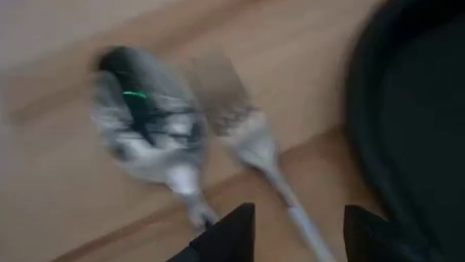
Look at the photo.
If a detector's box slid from the fork at (245,129) onto the spoon at (153,124) by mistake, did it slide left or right? Left.
If the spoon at (153,124) were pushed toward the right edge of the photo, would it get horizontally farther from the fork at (245,129)? No.
